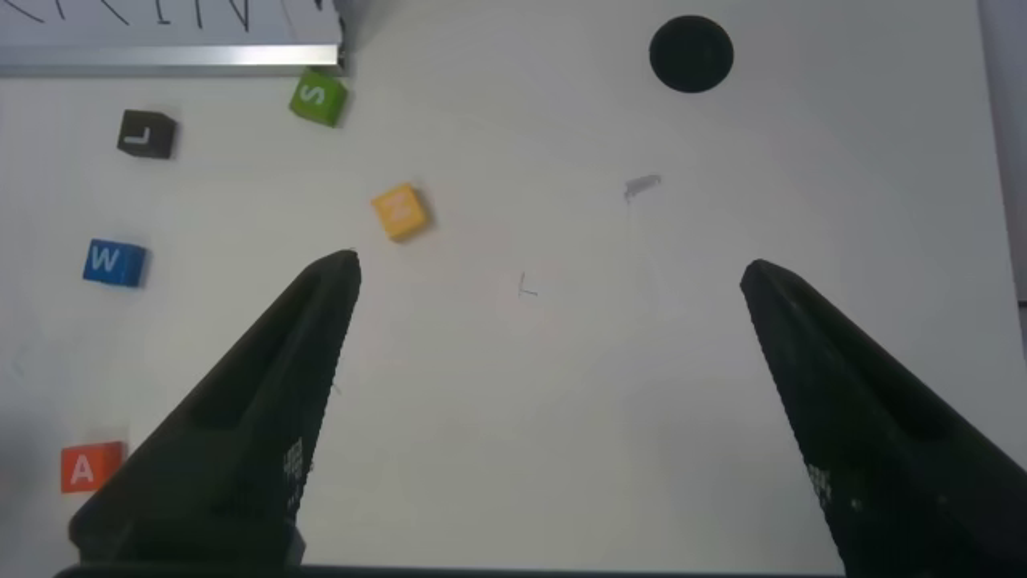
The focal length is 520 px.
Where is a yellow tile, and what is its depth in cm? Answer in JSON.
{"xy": [397, 206], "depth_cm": 34.9}
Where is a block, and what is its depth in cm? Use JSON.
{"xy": [148, 127], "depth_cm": 36.4}
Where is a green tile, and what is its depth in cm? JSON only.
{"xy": [318, 97], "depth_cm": 35.9}
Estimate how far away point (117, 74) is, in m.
0.38
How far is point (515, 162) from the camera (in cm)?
36.5
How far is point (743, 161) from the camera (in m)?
0.36
